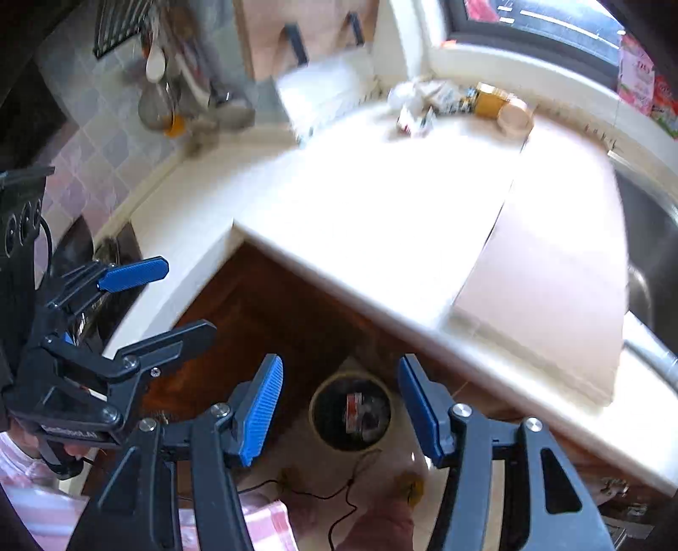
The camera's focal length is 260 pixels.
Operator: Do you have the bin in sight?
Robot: yes
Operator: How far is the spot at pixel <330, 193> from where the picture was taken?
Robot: 11.8 inches
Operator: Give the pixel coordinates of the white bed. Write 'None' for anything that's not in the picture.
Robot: None
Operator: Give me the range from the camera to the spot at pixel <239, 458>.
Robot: 2.4 inches
